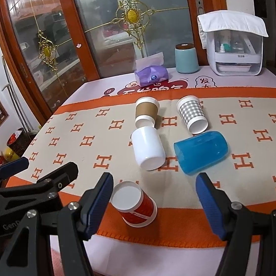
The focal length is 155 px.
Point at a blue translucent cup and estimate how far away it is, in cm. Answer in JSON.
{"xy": [201, 151], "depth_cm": 28.9}
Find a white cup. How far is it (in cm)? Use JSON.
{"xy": [149, 147], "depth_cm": 32.4}
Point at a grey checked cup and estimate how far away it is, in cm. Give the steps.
Position in the image: (192, 114)
Edge pixels: (181, 119), (202, 110)
Size in pixels = sqrt((202 - 181)**2 + (119 - 110)**2) = 23 px
Actual size ~ 5.7 cm
Distance = focal length * actual size / size in pixels = 155 * 5.7 / 23 = 38.4 cm
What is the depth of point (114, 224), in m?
0.260
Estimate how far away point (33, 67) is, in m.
0.916
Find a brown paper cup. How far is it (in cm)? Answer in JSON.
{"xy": [146, 112], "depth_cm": 41.8}
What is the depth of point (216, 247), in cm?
19.5
